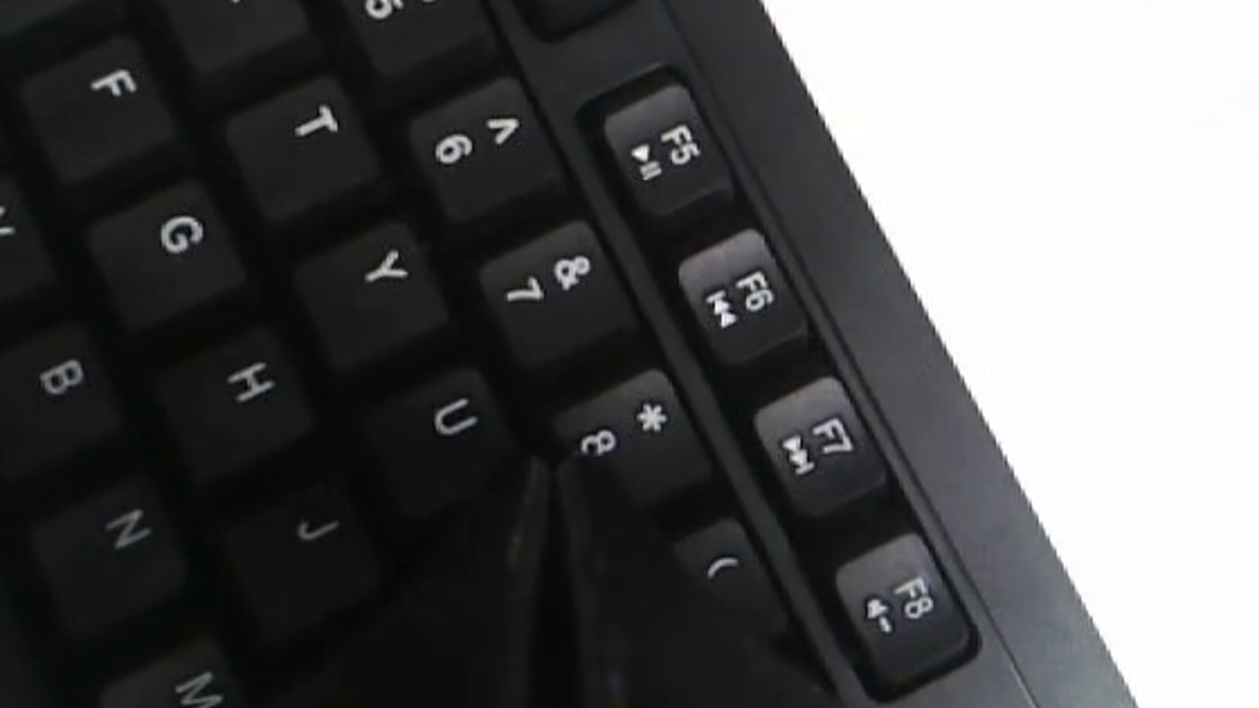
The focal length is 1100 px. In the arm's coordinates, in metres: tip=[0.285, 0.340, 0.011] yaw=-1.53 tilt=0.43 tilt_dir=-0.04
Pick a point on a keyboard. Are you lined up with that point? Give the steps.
Keyboard: pixel (169, 241)
Spot straight below the gripper: (547, 585)
Error right in the image ≈ -0.044 m
Error up in the image ≈ 0.039 m
Image right, in the arm's axes = (cos(yaw), sin(yaw)) = (cos(-1.53), sin(-1.53)) = (0.041, -0.999)
Image up, in the arm's axes = (-sin(yaw), cos(yaw)) = (0.999, 0.041)
Move = error right · image right + error up · image up = -0.044 · (0.041, -0.999) + 0.039 · (0.999, 0.041) = (0.037, 0.046) m
Goal = tip + move = (0.285, 0.340) + (0.037, 0.046) = (0.322, 0.386) m
Distance to move = √(0.037² + 0.046²) = 0.059 m
Lined up (within 0.02 m)? 0.059 ≥ 0.02, so no
